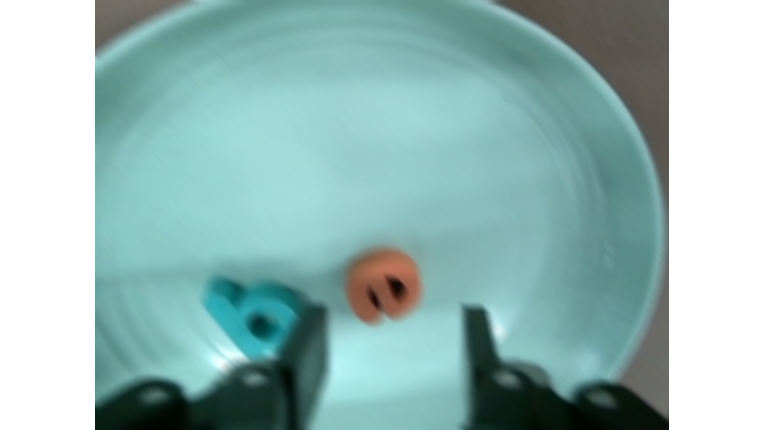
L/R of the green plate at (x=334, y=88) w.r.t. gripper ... Left
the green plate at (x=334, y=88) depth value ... 0.16 metres
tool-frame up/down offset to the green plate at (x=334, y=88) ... 0.08 metres up
